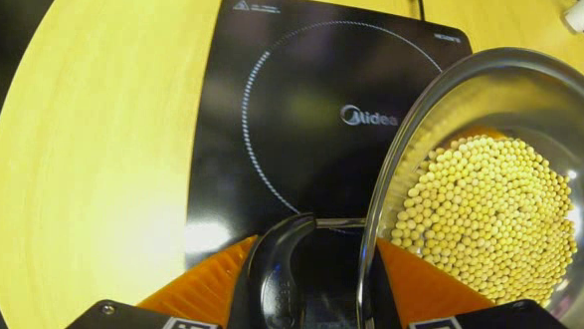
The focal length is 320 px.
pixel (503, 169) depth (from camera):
0.190 m.
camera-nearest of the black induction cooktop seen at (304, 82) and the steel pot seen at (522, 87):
The steel pot.
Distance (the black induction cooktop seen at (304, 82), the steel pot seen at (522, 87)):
0.162 m.
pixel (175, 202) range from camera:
0.244 m.
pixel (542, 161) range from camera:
0.194 m.
